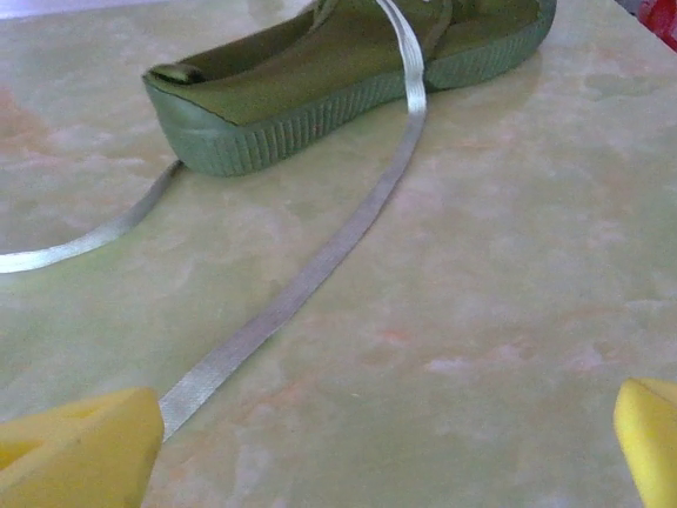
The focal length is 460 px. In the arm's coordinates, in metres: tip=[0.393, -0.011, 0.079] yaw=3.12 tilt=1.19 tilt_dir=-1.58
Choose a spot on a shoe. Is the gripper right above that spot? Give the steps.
Shoe: pixel (247, 102)
Going straight down, the gripper lands at: (397, 492)
Error right in the picture ≈ -0.062 m
Error up in the picture ≈ 0.150 m
Picture right, in the arm's axes = (cos(yaw), sin(yaw)) = (cos(3.12), sin(3.12)) = (-1.000, 0.022)
Picture up, in the arm's axes = (-sin(yaw), cos(yaw)) = (-0.022, -1.000)
Move = error right × picture right + error up × picture up = -0.062 × (-1.000, 0.022) + 0.150 × (-0.022, -1.000) = (0.059, -0.151) m
Goal = tip + move = (0.393, -0.011) + (0.059, -0.151) = (0.452, -0.162) m
Distance to move = √(0.059² + (-0.151)²) = 0.162 m
Lined up (within 0.02 m)? 0.162 ≥ 0.02, so no
